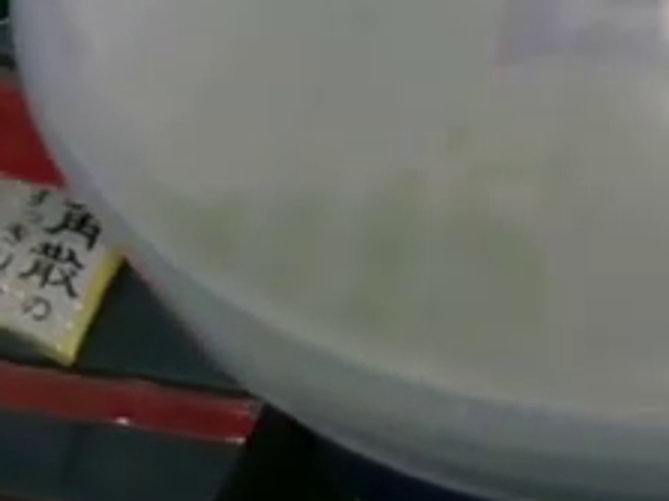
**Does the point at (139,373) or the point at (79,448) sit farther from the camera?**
point at (79,448)

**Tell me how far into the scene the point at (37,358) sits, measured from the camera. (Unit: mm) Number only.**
768

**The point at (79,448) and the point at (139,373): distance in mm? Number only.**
441

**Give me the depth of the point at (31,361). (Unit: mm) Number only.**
769

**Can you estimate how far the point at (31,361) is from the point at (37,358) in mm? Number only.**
5

